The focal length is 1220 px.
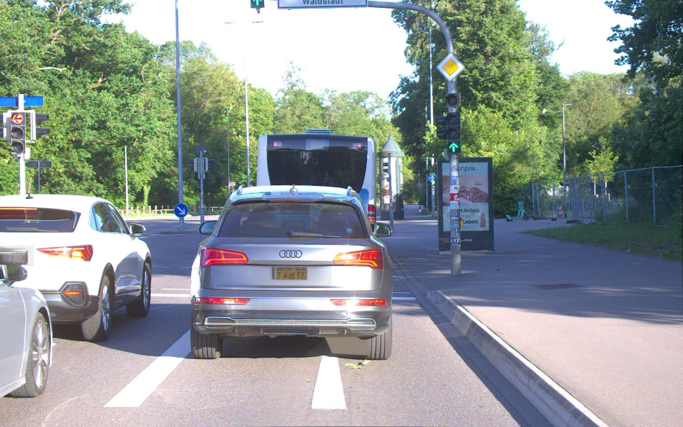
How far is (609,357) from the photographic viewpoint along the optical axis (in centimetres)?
1026

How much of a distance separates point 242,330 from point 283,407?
60.9 inches

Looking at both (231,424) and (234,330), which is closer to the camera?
(231,424)

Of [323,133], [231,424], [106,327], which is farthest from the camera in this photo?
[323,133]

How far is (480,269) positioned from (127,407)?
17023 mm

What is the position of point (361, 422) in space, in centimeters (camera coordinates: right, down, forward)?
(15, 144, 829)

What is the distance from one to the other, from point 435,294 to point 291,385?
31.5ft

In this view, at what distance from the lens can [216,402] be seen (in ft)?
30.1

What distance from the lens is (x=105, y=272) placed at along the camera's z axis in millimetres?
12497

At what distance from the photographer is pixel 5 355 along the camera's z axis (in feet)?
25.9

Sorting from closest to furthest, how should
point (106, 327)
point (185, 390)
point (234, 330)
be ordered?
point (185, 390) → point (234, 330) → point (106, 327)

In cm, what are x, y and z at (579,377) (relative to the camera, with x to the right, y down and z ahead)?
(183, 127, 928)

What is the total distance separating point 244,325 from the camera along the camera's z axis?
1031 cm

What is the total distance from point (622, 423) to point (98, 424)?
3.44m

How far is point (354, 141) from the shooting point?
24393 millimetres

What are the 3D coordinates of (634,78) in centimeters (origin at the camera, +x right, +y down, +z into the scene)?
(964, -426, 3982)

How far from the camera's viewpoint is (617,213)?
4449 centimetres

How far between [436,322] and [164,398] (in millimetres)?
6611

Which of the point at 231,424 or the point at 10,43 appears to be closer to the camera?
the point at 231,424

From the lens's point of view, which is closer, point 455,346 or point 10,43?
point 455,346

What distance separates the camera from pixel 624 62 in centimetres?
3942

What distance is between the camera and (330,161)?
978 inches

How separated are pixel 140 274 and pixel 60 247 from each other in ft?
7.72
